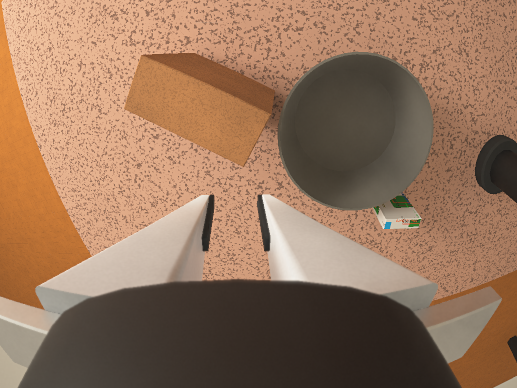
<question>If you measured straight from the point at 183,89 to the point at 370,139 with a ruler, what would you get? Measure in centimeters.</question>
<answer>23.3</answer>
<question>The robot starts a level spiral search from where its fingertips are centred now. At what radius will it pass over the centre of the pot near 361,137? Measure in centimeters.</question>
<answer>10.0</answer>
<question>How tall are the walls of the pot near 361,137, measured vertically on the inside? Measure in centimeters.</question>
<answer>6.1</answer>
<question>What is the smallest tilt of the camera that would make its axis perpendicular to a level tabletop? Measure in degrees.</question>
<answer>29</answer>
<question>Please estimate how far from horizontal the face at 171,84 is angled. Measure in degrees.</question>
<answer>0</answer>
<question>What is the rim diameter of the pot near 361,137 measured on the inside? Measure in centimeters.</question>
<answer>16.0</answer>
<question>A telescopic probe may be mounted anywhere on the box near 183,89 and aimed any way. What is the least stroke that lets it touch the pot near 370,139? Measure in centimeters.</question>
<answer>1.0</answer>
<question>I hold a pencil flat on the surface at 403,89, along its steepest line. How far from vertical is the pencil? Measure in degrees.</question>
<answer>18</answer>
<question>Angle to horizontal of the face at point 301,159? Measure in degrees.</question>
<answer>69</answer>
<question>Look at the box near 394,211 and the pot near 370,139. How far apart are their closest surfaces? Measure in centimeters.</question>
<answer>2.3</answer>
